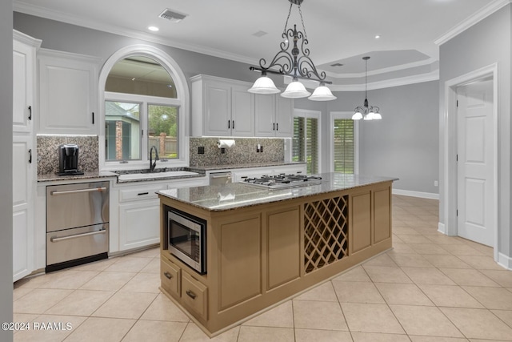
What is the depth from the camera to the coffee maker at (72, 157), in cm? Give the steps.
Edges: (70, 144), (70, 174)
Physical size parallel to the image plane ≈ 35.0 cm
Size in the image = 174 - 144 = 30 px
Focal length ≈ 300 px
Depth = focal length × physical size / size in the image = 300 × 35.0 / 30 = 350.0 cm
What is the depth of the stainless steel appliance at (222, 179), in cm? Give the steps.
Edges: (209, 179), (232, 177)
Physical size parallel to the image plane ≈ 33.7 cm
Size in the image = √((232 - 209)² + (179 - 177)²) = 23 px
Depth = focal length × physical size / size in the image = 300 × 33.7 / 23 = 439.6 cm
